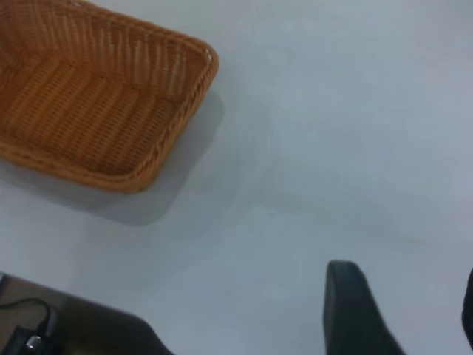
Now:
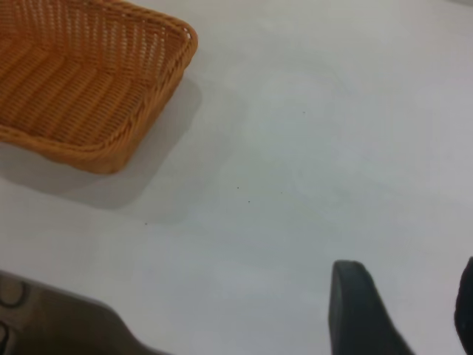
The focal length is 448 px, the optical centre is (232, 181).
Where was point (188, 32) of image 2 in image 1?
[209, 54]
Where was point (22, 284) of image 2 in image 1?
[64, 299]
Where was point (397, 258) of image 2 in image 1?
[416, 271]
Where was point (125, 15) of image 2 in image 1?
[147, 35]
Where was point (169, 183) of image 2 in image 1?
[195, 198]
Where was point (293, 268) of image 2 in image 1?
[314, 282]
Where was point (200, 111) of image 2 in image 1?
[223, 124]
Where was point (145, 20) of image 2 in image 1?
[167, 40]
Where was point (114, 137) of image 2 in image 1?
[142, 166]
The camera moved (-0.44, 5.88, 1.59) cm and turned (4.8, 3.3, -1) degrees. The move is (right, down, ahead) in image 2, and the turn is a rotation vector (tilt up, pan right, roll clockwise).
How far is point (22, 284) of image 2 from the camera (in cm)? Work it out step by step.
Same point in image 1: (64, 299)
Lens distortion: small
Without the rotation = (64, 299) rotated by (-4.8, -3.3, 1) degrees = (26, 340)
Shift in y = 340 - 284 = 56 px
Pixels from centre = 340 - 181 = 159 px
Depth = (focal length * move down - pixels from centre * move ahead) / shift = (448 * 5.88 - 159 * 1.59) / 56 = (2634.24 - 252.81) / 56 = 2381.43 / 56 = 42.5 cm
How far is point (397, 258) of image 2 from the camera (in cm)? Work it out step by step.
Same point in image 1: (416, 271)
Lens distortion: small
Without the rotation = (416, 271) rotated by (-4.8, -3.3, 1) degrees = (388, 311)
Shift in y = 311 - 258 = 53 px
Pixels from centre = 311 - 181 = 130 px
Depth = (focal length * move down - pixels from centre * move ahead) / shift = (448 * 5.88 - 130 * 1.59) / 53 = (2634.24 - 206.7) / 53 = 2427.54 / 53 = 45.8 cm
